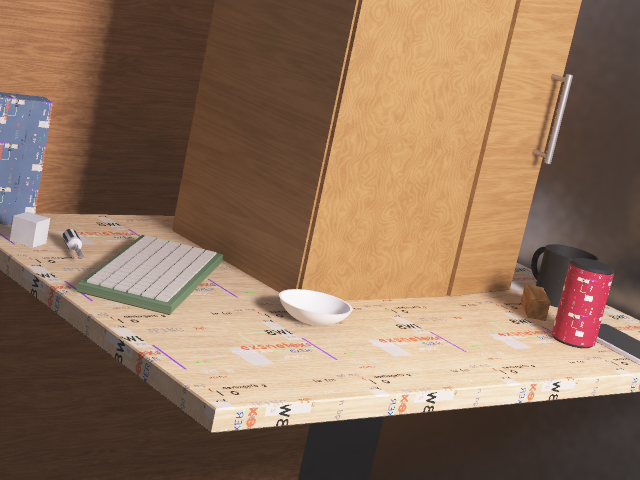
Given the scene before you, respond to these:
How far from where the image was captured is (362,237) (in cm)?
209.9

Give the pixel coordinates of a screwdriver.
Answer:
[73,242]

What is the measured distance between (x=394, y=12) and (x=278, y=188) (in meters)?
0.305

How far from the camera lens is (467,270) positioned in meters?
2.261

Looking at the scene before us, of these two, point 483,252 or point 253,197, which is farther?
point 483,252

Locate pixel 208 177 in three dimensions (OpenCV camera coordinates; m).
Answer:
(-0.172, -0.096, 2.222)

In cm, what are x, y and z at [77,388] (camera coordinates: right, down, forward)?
(-44.6, 27.3, 265.6)

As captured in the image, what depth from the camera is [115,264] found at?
199.9 cm

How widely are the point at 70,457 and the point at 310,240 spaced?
894 mm

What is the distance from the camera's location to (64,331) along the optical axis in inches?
102.29

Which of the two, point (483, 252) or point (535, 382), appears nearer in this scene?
point (535, 382)

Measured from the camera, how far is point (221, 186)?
7.207ft

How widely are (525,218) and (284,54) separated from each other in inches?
20.23

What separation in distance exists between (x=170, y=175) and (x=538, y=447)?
0.820m

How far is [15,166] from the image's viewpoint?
211.7 centimetres

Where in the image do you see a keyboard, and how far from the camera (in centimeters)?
(151, 274), 199.0 centimeters

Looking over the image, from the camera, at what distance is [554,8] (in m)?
2.204

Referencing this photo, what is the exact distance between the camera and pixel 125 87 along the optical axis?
8.241ft
